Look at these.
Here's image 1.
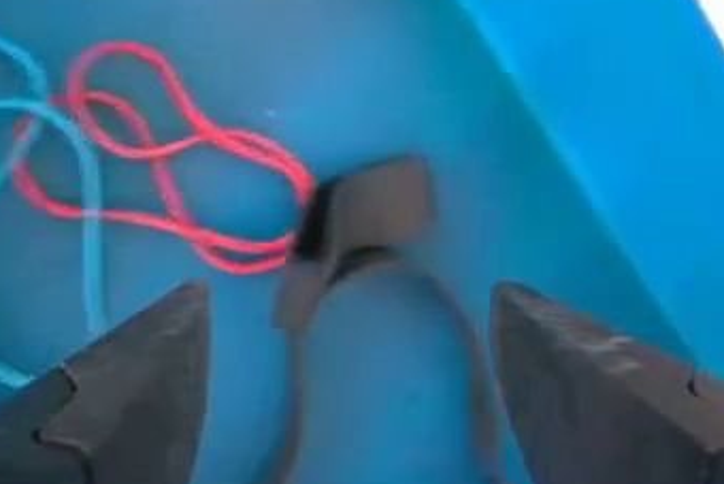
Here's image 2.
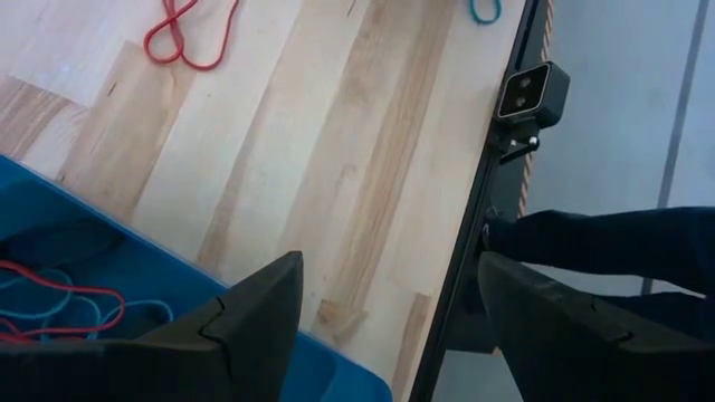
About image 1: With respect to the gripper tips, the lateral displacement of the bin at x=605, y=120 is 6.7 cm to the right.
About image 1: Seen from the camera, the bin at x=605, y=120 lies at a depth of 16.8 cm.
